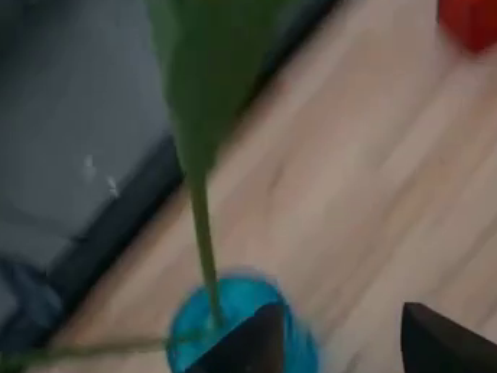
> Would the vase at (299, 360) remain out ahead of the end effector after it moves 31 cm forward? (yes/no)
no
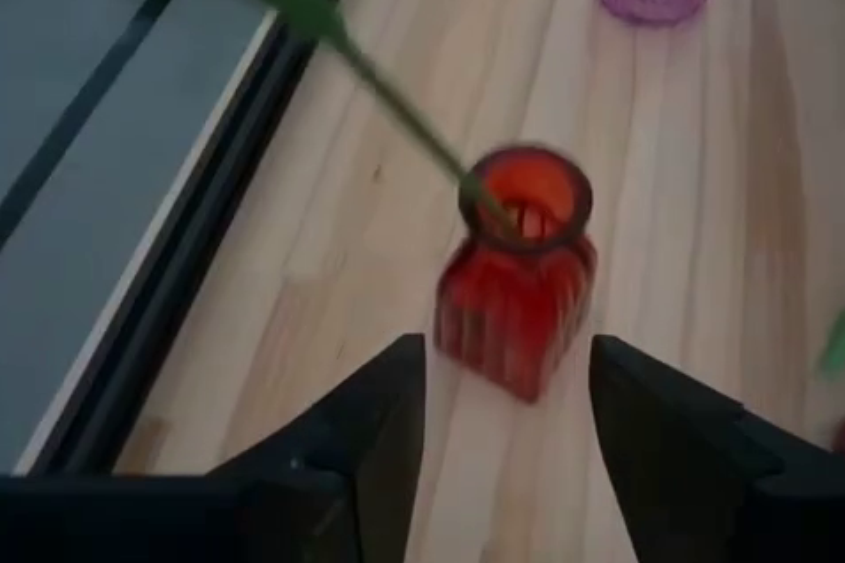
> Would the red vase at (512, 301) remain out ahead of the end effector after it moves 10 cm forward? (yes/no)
no
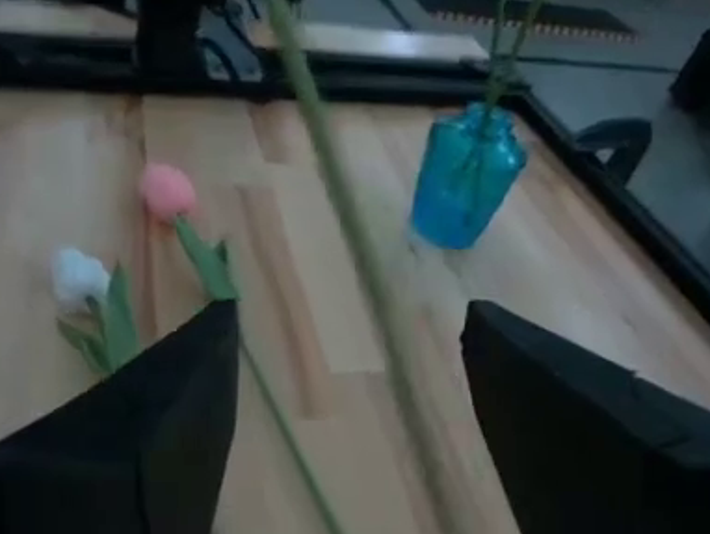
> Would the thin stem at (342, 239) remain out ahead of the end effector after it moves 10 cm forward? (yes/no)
yes
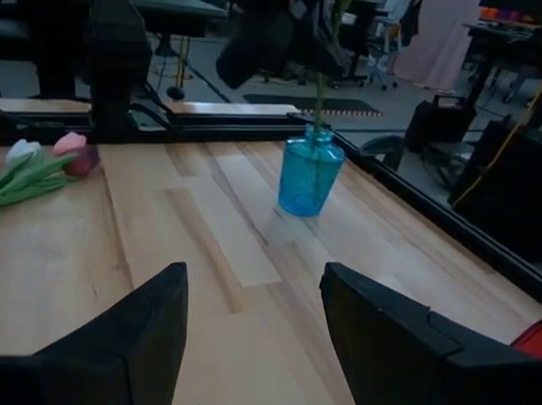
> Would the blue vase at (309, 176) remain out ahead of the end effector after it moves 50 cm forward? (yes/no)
no
